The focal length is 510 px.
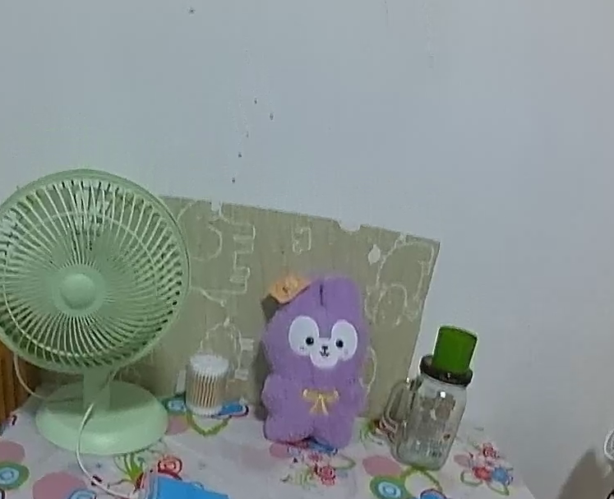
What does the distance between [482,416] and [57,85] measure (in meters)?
0.830

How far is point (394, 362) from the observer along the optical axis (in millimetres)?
754

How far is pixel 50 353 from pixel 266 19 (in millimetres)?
499

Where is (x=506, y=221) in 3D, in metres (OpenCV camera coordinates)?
(0.310, -0.056, 0.747)

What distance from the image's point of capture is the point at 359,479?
0.577m

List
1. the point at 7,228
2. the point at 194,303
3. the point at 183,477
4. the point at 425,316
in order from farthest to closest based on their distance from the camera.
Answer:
the point at 425,316, the point at 194,303, the point at 183,477, the point at 7,228

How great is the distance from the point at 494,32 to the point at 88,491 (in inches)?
32.39

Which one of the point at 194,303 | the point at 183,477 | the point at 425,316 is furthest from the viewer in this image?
the point at 425,316

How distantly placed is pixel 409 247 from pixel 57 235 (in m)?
0.480

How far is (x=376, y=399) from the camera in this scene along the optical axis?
0.760m

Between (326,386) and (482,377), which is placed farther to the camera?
(482,377)

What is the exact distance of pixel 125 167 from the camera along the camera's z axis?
0.637 meters

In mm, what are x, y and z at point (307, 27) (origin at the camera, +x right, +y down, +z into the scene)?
(12, -306, 646)

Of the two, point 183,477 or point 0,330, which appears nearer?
point 0,330

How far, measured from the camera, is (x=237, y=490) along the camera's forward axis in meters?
0.510

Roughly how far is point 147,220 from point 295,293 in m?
0.259

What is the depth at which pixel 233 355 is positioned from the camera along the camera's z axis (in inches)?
27.90

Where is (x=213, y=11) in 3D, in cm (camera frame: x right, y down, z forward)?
(-10.8, -32.6, 62.0)

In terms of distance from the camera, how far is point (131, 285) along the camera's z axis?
0.465m

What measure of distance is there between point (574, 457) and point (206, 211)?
2.764 ft

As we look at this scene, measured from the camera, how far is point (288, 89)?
2.158 ft

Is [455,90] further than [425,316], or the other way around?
[425,316]

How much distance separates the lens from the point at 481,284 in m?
0.759
